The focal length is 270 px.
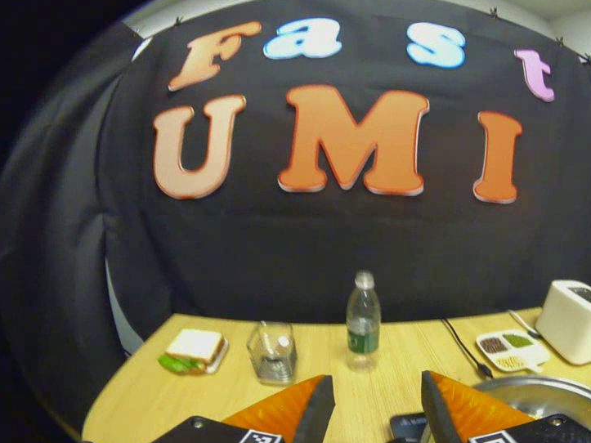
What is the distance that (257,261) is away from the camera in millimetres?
722

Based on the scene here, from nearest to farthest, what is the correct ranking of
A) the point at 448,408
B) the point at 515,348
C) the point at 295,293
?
the point at 448,408 < the point at 515,348 < the point at 295,293

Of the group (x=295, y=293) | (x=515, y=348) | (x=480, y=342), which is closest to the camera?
(x=515, y=348)

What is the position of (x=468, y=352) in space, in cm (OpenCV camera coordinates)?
(33.6, 30.4, 37.9)

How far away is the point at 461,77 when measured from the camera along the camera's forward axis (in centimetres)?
49.9

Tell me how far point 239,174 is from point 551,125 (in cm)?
89.1

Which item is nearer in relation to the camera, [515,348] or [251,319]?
[515,348]

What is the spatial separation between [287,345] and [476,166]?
649 millimetres

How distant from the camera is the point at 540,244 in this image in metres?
0.514

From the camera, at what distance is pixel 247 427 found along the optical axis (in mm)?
75

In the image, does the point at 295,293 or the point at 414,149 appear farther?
the point at 295,293

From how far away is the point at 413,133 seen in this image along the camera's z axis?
577mm

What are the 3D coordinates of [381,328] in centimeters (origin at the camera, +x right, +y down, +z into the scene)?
(19.9, 29.6, 56.3)

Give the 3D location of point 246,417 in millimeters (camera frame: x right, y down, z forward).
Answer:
(-31, 92, 83)

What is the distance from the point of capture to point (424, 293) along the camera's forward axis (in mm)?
638

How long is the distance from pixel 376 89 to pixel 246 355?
31.15 inches

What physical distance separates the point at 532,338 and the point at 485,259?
0.980ft

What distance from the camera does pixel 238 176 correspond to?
68.5 cm

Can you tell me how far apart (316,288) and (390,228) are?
28.2 centimetres

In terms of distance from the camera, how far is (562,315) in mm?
294

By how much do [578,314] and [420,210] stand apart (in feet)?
1.569

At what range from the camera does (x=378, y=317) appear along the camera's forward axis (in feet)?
1.359

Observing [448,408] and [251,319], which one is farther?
[251,319]
